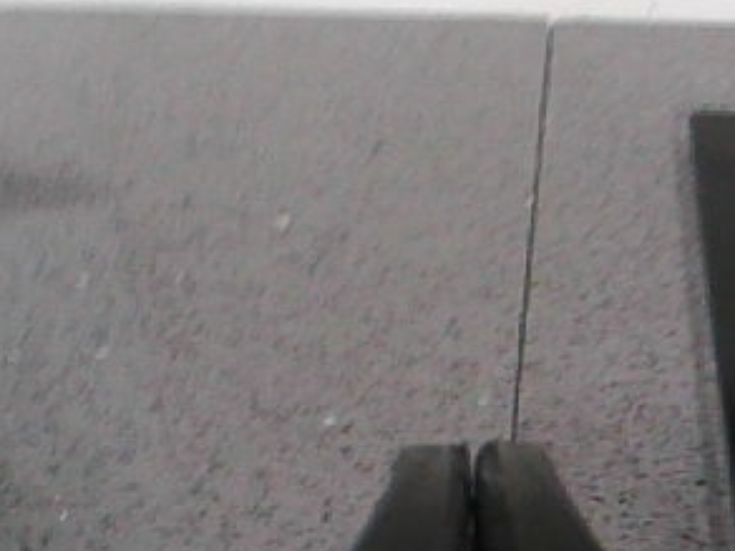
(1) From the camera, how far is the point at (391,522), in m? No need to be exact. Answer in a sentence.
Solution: The point at (391,522) appears at a camera distance of 0.10 metres.
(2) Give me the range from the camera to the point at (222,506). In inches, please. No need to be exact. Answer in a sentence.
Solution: Seen from the camera, the point at (222,506) lies at a depth of 13 inches.
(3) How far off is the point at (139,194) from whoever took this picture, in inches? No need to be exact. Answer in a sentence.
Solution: From the lens, the point at (139,194) is about 18 inches away.
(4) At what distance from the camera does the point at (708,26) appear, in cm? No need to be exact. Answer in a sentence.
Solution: From the lens, the point at (708,26) is about 57 centimetres away.
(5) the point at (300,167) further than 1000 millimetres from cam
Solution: Nope
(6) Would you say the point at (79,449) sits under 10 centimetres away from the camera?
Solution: Nope
